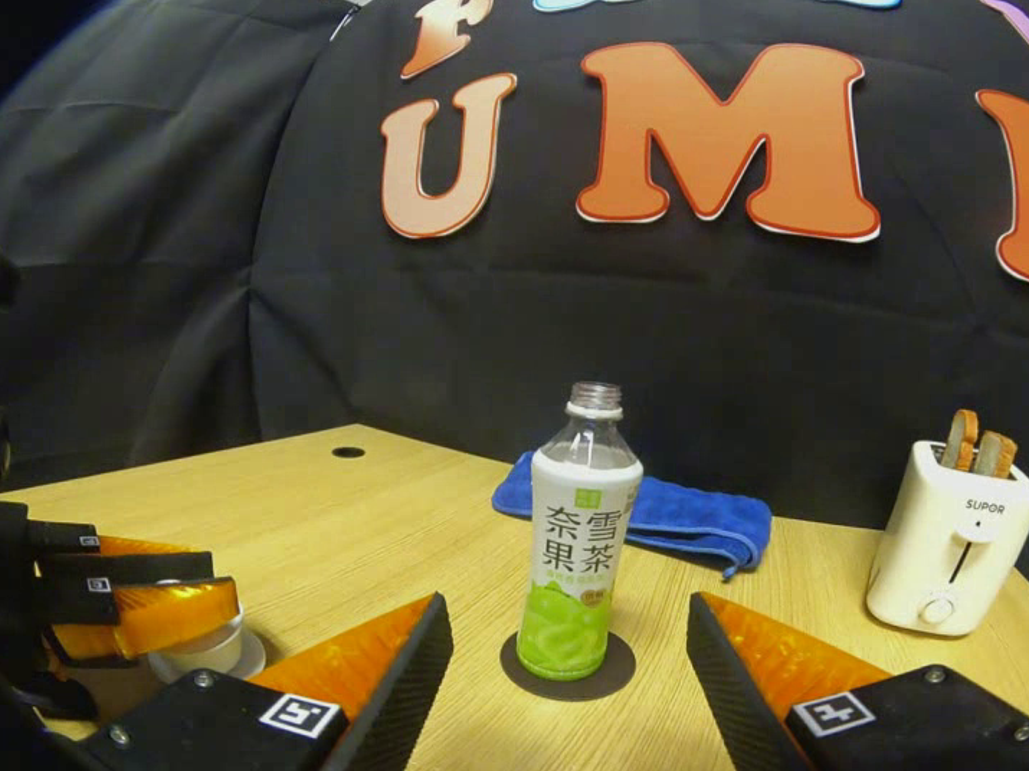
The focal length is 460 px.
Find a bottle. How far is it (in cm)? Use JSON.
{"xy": [577, 537], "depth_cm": 22.3}
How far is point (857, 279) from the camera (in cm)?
39.1
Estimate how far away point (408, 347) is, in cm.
69.3
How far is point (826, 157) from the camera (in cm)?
36.4
